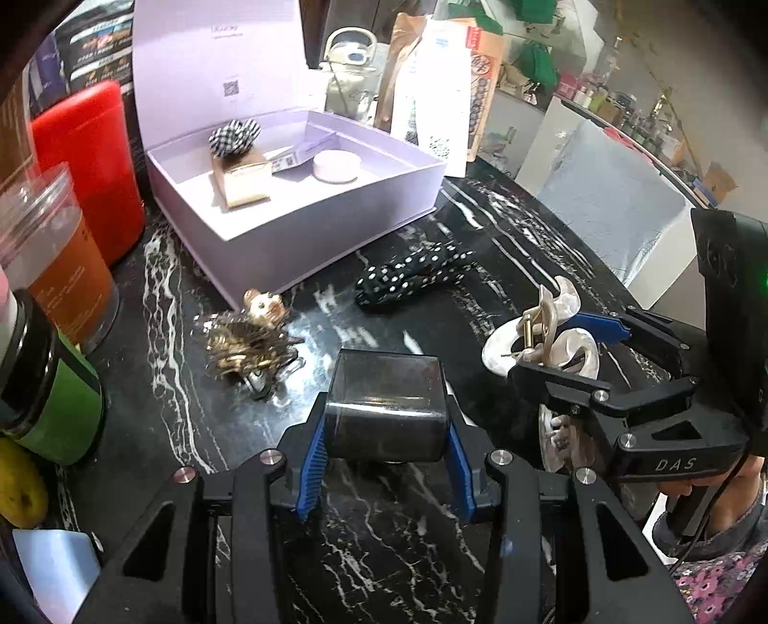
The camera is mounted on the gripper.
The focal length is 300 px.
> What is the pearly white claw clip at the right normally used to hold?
Hair
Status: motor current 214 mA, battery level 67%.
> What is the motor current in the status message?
The motor current is 214 mA.
> How far off is the black marble bench near (504, 240) from the dark smoky box near (387, 413) (mm)? Reply in plain English.
The direct distance between the dark smoky box near (387, 413) and the black marble bench near (504, 240) works out to 261 millimeters.
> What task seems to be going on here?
Picking up and sorting small accessories
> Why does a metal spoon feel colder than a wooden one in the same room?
Metal conducts heat away from your hand faster than wood does.
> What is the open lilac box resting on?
A black marble-patterned surface
